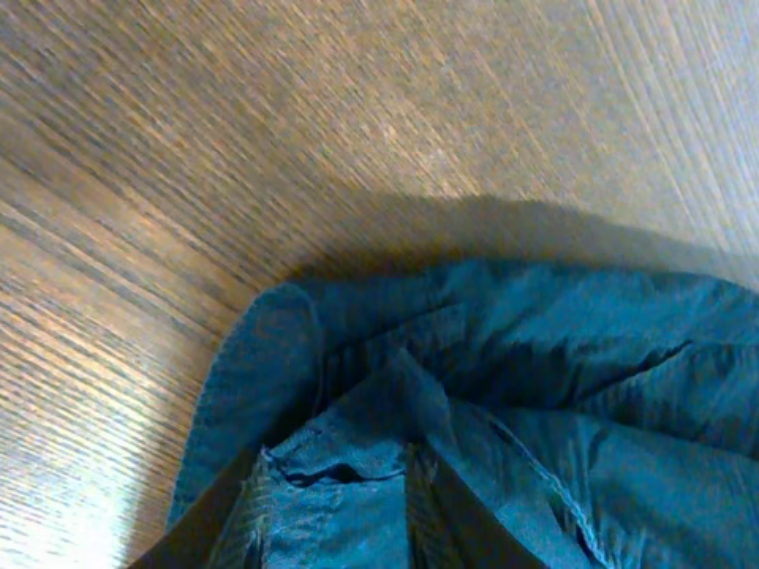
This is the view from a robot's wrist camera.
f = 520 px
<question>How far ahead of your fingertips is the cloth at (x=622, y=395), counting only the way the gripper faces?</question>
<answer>Around 109 mm</answer>
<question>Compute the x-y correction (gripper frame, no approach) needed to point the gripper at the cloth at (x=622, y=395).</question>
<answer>123 mm to the right, then 69 mm down</answer>
